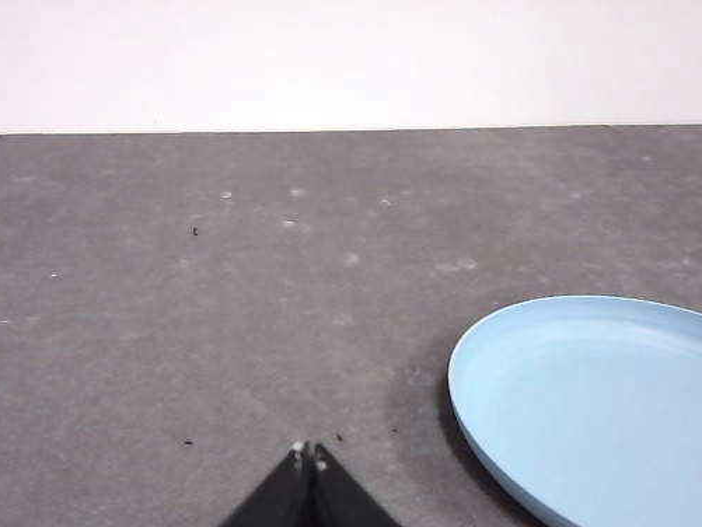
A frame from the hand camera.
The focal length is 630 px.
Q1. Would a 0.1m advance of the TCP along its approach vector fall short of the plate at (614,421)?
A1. yes

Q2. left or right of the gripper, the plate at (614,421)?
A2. Right, that's it.

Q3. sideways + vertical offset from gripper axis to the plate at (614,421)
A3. It's 0.153m right and 0.080m down.

